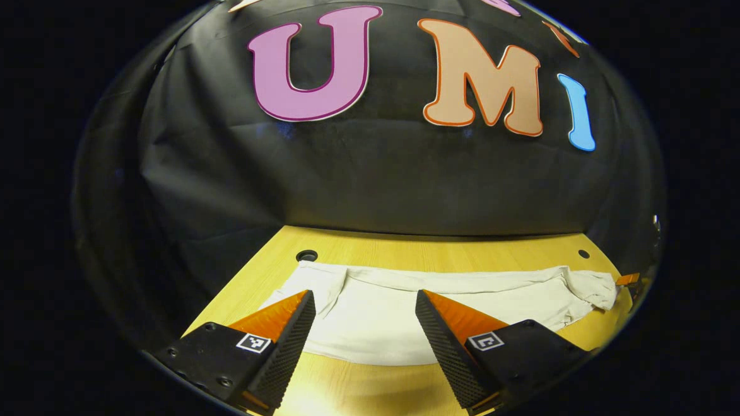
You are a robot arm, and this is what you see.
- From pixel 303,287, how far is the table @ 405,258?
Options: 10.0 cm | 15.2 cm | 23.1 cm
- 23.1 cm
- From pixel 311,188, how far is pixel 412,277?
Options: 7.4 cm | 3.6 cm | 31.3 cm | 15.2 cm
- 31.3 cm
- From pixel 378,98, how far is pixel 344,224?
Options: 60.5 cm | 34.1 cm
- 34.1 cm
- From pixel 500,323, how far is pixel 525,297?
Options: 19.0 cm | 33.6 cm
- 33.6 cm
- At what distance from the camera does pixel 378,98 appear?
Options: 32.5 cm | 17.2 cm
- 32.5 cm
